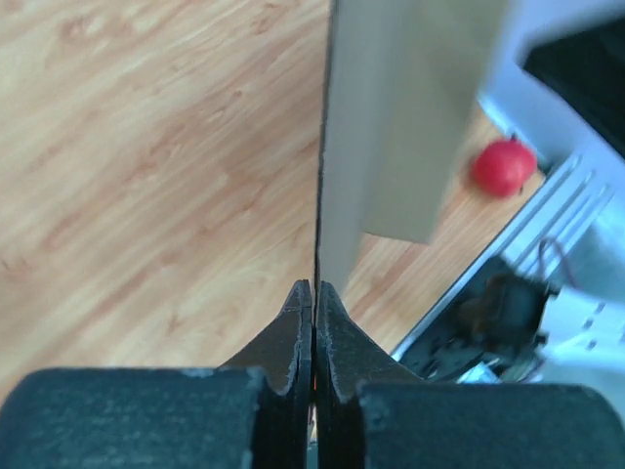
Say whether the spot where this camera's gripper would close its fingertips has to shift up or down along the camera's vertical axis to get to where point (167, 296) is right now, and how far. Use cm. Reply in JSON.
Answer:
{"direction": "down", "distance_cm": 5.1}

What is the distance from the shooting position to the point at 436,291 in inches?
21.38

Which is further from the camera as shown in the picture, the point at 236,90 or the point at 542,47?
the point at 236,90

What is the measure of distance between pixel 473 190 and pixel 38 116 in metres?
0.553

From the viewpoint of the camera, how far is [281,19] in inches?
22.67

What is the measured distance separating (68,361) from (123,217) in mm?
164

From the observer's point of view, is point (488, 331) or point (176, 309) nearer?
point (488, 331)

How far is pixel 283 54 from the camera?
22.31 inches

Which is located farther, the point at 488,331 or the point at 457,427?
the point at 488,331

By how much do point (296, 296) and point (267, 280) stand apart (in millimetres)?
385

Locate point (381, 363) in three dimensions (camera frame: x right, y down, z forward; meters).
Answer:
(0.013, 0.024, 0.079)

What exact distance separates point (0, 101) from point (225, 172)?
0.264 metres

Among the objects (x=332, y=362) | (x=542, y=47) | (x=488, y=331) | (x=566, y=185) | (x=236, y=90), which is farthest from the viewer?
(x=566, y=185)

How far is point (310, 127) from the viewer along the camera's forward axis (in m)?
0.553

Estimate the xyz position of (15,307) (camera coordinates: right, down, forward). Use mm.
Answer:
(-315, 77, 447)

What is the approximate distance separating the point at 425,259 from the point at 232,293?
24.9cm

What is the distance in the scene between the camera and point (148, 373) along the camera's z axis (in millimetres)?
33

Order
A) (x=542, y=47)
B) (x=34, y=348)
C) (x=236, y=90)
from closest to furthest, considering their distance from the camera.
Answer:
(x=542, y=47), (x=34, y=348), (x=236, y=90)

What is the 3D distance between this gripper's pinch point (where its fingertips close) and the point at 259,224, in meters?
0.373

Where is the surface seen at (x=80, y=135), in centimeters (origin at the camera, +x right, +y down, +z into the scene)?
(-27.1, -11.6, 49.4)

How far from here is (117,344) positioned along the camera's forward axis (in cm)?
45.9

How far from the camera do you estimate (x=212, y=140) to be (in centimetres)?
52.4

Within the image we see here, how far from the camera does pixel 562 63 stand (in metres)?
0.163

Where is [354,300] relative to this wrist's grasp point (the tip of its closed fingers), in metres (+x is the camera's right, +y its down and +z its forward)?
(0.052, 0.062, 0.371)

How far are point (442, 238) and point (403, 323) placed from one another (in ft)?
0.412

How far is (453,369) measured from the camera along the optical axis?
51.6cm

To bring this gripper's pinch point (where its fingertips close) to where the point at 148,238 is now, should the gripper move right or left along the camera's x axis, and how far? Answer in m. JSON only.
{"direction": "left", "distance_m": 0.188}
